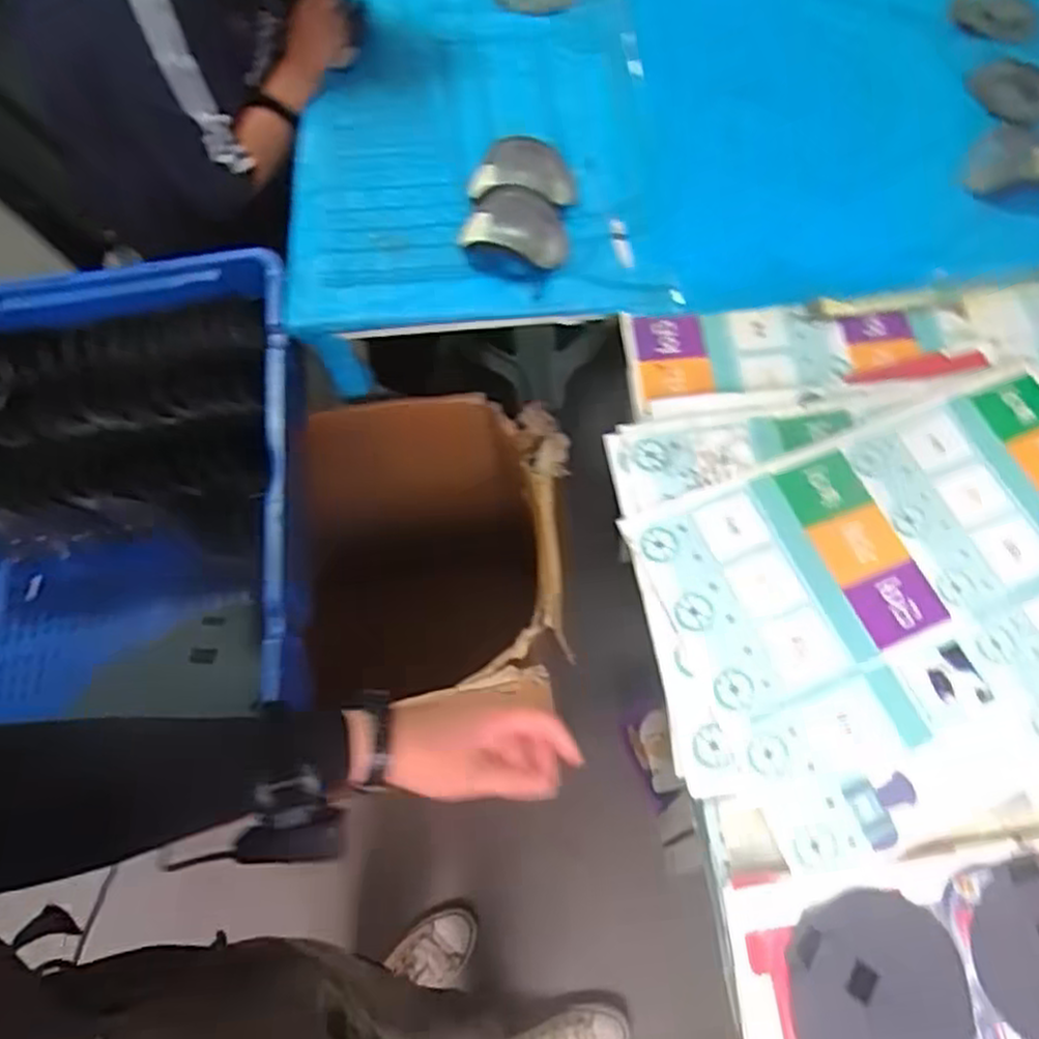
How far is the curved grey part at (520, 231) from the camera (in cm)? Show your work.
Endpoints: (457, 239), (569, 239)
True size ≈ 14.9 cm
Size in the image = 569 - 457 = 112 px
Focal length ≈ 770 px
Distance from the camera = focal length * true size / size in the image = 770 * 14.9 / 112 = 102.4 cm
